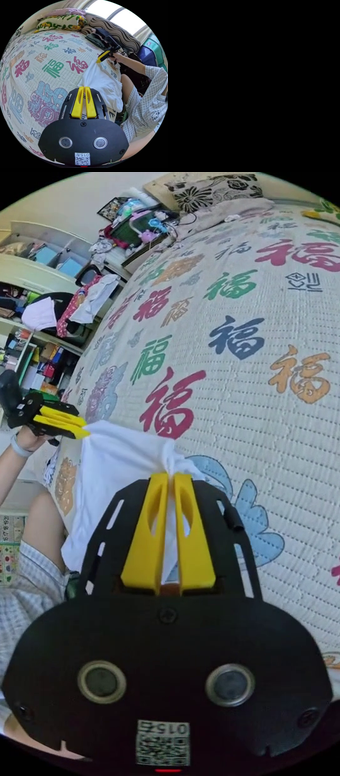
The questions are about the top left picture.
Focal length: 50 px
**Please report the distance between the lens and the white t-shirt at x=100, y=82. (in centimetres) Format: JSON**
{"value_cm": 25.4}

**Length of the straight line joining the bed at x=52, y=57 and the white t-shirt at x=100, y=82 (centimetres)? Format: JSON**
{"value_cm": 28.3}

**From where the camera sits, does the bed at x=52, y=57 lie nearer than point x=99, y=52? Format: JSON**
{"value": true}

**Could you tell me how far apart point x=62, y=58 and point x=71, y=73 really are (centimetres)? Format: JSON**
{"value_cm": 9.9}

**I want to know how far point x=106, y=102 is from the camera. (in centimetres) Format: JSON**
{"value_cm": 22.3}

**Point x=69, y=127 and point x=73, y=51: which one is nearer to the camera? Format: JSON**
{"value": "point x=69, y=127"}

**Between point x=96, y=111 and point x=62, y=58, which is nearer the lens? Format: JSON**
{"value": "point x=96, y=111"}

